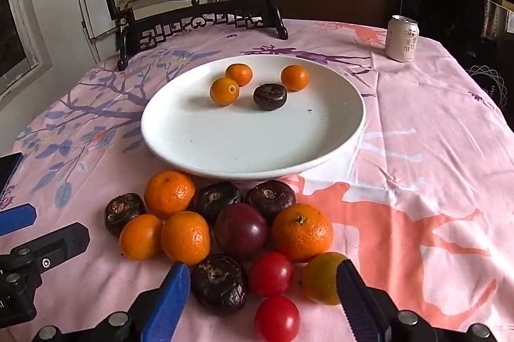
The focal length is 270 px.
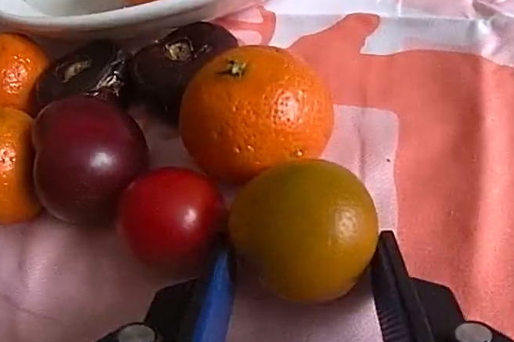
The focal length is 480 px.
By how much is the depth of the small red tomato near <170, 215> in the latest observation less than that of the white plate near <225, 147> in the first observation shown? 6.3 inches
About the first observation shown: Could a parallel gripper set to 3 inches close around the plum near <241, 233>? yes
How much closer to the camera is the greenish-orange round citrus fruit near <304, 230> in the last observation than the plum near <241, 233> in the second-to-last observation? 3.0 inches
